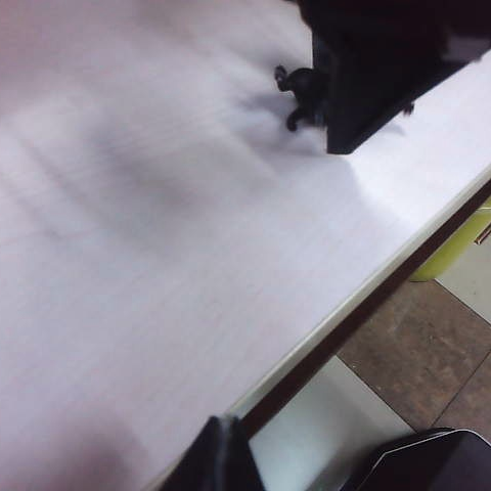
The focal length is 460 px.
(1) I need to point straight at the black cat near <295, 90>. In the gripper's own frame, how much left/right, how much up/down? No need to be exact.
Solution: right 0.02 m, up 0.04 m
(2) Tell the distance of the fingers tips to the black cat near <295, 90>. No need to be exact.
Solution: 0.15 m
